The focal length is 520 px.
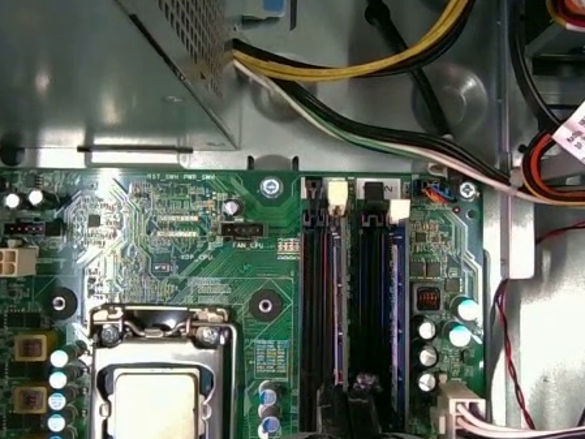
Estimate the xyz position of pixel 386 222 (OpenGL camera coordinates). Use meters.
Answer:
(0.033, -0.001, -0.178)

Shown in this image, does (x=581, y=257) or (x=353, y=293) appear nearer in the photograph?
(x=353, y=293)

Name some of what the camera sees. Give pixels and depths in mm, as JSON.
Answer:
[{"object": "metal box", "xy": [43, 17], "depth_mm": 78}, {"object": "board", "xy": [162, 240], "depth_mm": 192}]

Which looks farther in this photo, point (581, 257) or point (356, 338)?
point (581, 257)

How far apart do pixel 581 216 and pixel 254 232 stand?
130 mm

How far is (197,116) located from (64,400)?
113mm

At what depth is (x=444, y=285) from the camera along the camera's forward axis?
187mm

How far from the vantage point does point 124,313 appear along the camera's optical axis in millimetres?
188

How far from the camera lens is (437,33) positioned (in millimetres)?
144

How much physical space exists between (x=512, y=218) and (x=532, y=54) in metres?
0.064

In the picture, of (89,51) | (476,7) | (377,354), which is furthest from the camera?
(476,7)

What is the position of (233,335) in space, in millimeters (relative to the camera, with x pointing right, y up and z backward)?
(-21, -42, -187)

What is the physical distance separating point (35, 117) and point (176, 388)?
0.101 metres

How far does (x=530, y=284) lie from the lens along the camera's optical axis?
0.663 feet

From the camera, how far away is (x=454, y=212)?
18.9cm

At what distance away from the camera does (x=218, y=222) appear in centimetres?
19.2

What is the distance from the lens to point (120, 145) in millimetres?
194

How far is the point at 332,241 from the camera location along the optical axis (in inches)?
7.27
